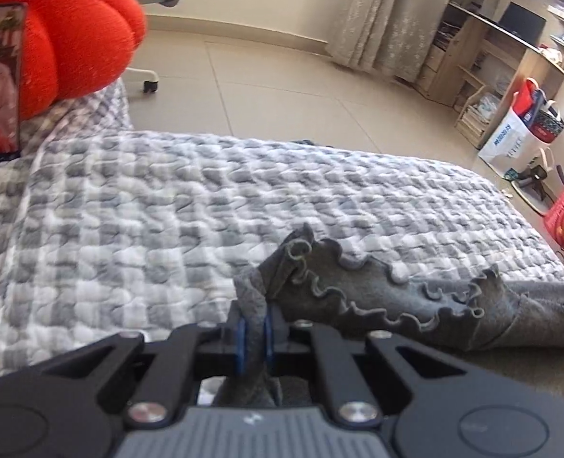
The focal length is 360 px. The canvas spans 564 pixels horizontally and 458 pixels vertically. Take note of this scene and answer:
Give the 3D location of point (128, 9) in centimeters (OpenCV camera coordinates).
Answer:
(-19.7, -29.2, 37.9)

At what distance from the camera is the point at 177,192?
11.54 inches

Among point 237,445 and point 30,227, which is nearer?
point 237,445

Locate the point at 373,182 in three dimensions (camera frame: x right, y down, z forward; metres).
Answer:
(0.102, -0.051, 0.388)

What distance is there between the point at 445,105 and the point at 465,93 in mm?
181

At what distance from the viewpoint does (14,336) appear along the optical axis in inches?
6.40

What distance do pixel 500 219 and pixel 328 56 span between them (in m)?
2.066

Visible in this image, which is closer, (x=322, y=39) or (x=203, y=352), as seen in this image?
(x=203, y=352)

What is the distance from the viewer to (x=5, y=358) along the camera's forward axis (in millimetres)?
151

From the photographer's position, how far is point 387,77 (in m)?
2.168

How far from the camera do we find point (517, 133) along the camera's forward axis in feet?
4.982

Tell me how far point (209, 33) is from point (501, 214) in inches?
78.11

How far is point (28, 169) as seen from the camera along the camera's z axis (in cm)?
25.7

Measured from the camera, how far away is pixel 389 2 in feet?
5.800

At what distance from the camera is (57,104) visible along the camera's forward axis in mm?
353

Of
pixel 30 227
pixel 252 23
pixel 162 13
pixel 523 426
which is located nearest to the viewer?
pixel 523 426

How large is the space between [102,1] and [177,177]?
0.266 metres
